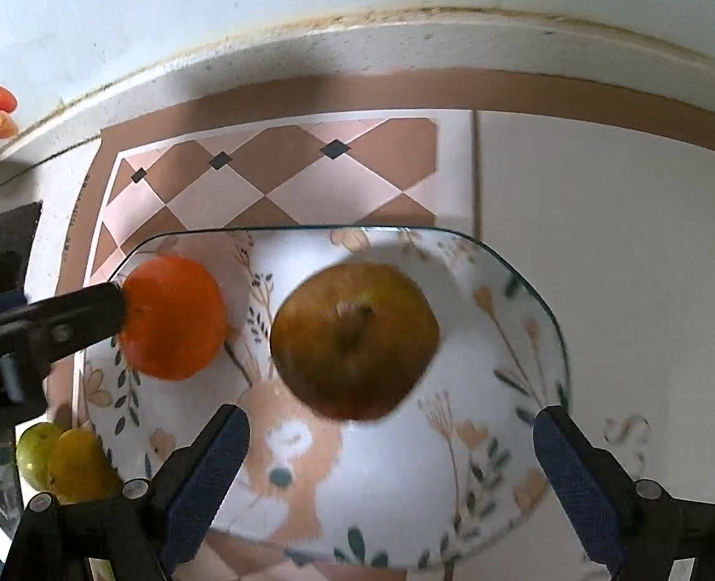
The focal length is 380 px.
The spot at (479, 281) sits 16 centimeters from the camera.
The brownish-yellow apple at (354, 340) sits 13 centimeters from the camera.
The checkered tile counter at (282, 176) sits 22 centimeters from the camera.
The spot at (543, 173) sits 18 centimeters from the camera.
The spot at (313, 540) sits 15 centimeters from the camera.
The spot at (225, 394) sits 19 centimeters from the camera.
